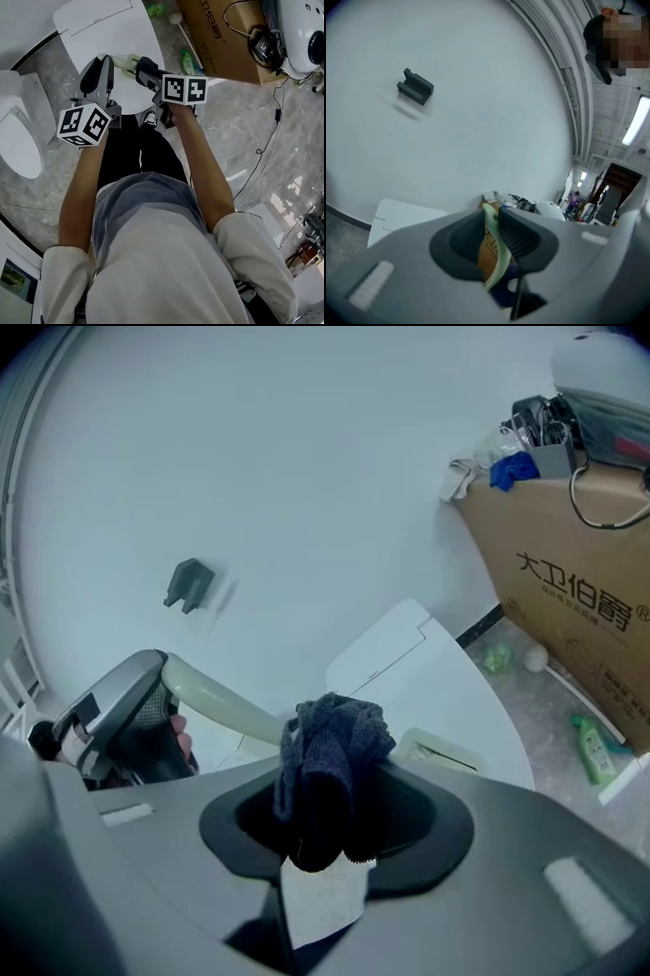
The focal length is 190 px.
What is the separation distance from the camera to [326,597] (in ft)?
2.24

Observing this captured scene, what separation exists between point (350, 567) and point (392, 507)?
0.776 feet

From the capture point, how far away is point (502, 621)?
705 mm

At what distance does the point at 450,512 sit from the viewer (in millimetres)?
487

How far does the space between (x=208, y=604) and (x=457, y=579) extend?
0.97 m

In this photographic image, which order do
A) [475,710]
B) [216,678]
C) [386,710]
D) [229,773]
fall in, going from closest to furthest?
1. [229,773]
2. [475,710]
3. [386,710]
4. [216,678]

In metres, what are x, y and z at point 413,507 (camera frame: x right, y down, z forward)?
(0.273, -0.459, 0.494)

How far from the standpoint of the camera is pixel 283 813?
0.06m

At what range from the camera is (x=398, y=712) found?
0.40 metres

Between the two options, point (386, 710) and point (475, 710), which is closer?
point (475, 710)

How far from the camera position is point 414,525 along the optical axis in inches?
20.77

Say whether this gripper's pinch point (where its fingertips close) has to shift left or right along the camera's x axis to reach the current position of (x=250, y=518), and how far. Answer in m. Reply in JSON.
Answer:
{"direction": "left", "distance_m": 0.236}

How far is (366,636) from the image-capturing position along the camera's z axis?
0.64m

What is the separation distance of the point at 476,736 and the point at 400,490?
0.68 metres

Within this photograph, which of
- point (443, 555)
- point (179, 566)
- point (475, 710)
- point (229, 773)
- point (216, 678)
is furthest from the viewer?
point (216, 678)

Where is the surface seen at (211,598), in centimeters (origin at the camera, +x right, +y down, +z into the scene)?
(-43.4, -20.1, 66.8)

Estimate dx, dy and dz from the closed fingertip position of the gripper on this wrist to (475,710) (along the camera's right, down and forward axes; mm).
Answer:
(260, 48, 163)

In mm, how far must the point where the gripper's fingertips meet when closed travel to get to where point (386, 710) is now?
364

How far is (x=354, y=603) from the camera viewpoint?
0.70m

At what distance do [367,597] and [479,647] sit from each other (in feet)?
2.02

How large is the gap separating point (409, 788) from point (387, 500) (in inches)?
27.15

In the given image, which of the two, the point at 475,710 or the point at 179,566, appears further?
the point at 179,566

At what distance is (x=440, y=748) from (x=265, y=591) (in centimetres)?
67.6

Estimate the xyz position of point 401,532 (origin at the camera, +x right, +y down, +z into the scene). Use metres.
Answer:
(0.246, -0.392, 0.543)

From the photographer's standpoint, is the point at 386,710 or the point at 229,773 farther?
the point at 386,710

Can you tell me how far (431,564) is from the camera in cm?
60.1

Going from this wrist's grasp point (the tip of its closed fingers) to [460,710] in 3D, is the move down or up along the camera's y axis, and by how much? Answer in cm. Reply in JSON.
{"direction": "down", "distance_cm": 5.1}
